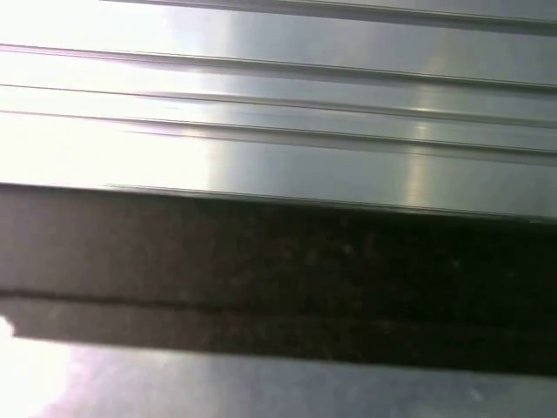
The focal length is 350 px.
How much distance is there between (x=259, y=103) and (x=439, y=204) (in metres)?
0.119

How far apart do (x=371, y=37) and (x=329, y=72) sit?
31 mm

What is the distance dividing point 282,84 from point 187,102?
55 millimetres

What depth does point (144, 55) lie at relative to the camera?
195 millimetres

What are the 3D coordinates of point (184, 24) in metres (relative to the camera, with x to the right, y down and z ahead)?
(-0.052, -0.107, 0.194)

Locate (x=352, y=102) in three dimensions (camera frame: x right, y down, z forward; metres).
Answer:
(0.043, -0.063, 0.194)

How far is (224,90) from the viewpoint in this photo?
193 mm

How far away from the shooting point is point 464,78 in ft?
0.627

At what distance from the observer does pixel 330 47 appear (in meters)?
0.192

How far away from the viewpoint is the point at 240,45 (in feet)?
0.634

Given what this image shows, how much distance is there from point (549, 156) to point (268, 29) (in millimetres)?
175

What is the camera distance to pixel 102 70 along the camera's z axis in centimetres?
19.6

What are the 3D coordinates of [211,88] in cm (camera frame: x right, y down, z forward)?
(-3.7, -7.1, 19.3)

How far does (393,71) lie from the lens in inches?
7.54

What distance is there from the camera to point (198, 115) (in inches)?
7.65

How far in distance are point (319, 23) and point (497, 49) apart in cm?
10.0

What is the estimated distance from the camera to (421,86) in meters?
0.193
